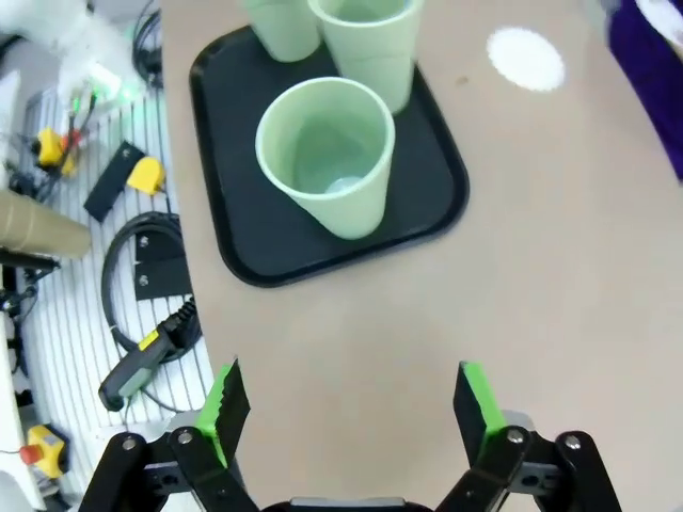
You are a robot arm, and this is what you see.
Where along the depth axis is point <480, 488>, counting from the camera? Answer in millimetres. Roughly 69 millimetres.
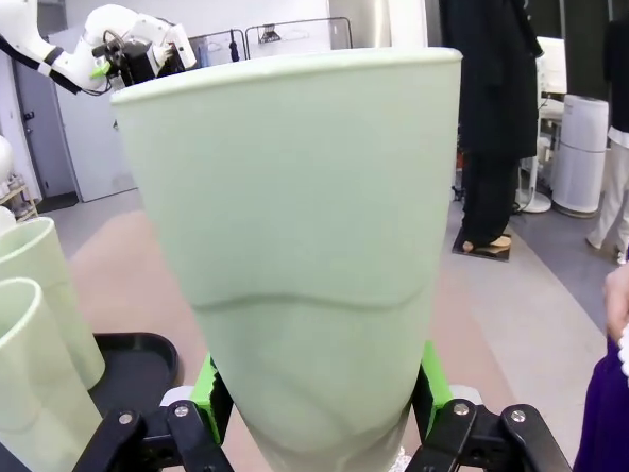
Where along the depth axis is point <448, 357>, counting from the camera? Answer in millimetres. Roughly 314 millimetres.
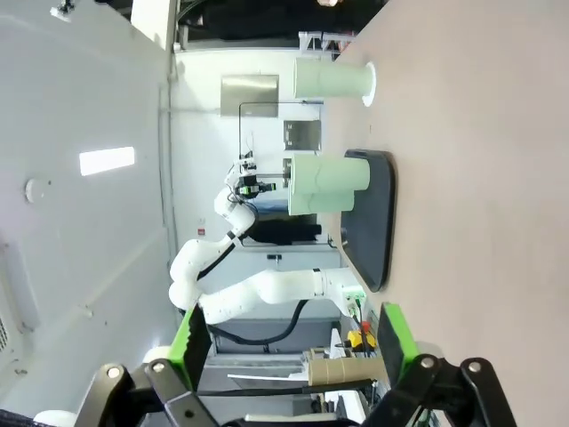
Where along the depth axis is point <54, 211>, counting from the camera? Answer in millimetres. Roughly 1865 millimetres.
